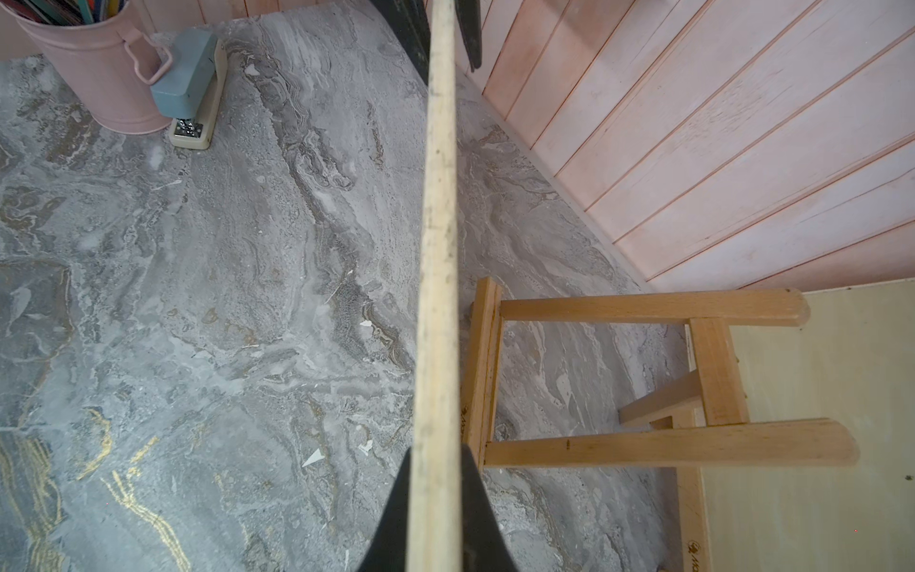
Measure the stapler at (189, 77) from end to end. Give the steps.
True size ≈ 14.5 cm
Edges: (174, 144), (200, 30)
Apparent size = sqrt((200 - 174)^2 + (144 - 30)^2) = 117 px
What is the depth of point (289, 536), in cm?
28.0
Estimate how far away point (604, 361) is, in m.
0.431
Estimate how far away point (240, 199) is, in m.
0.385
